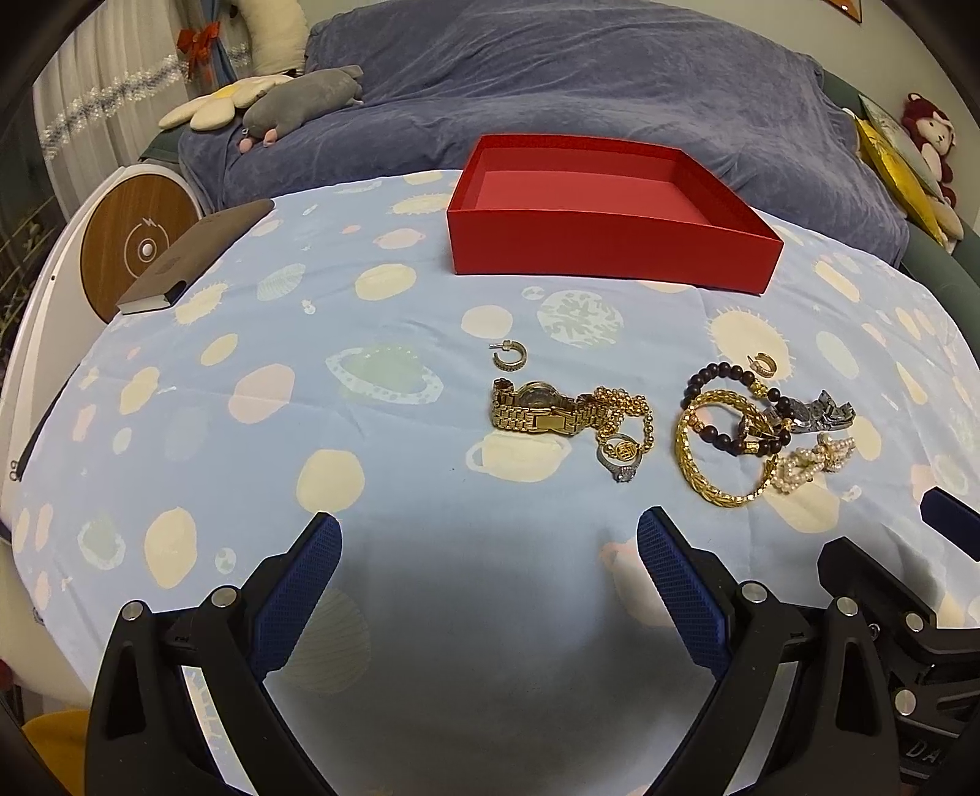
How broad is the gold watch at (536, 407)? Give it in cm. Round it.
approx. 2 cm
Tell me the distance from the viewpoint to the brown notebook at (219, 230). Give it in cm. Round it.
approx. 34 cm
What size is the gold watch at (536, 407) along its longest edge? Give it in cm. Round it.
approx. 5 cm
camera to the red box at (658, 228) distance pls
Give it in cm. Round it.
approx. 20 cm
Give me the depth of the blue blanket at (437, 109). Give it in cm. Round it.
approx. 74 cm
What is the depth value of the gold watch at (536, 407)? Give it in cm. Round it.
approx. 17 cm
